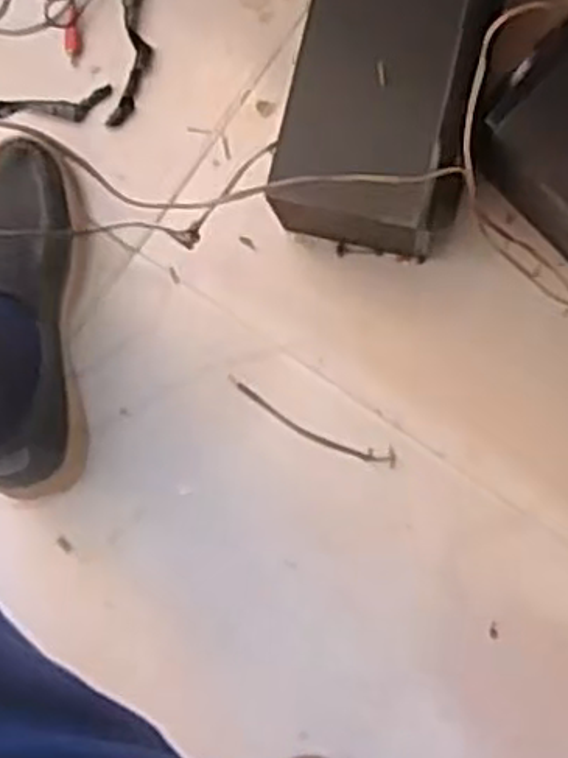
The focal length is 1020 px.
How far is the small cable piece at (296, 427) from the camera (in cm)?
78.5
